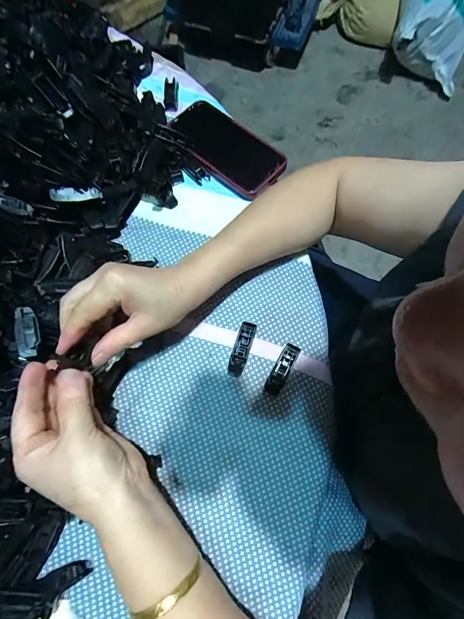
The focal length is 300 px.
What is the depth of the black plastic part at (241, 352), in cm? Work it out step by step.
Endpoints: (250, 322), (233, 376)
Physical size ≈ 6.1 cm
Apparent size = √((250 − 233)² + (376 − 322)²) = 57 px
Depth = focal length × physical size / apparent size = 300 × 6.1 / 57 = 32.1 cm
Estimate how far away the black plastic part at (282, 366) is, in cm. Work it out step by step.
Endpoints: (294, 345), (269, 394)
Physical size ≈ 5.8 cm
Apparent size = √((294 − 269)² + (394 − 345)²) = 55 px
Depth = focal length × physical size / apparent size = 300 × 5.8 / 55 = 31.6 cm
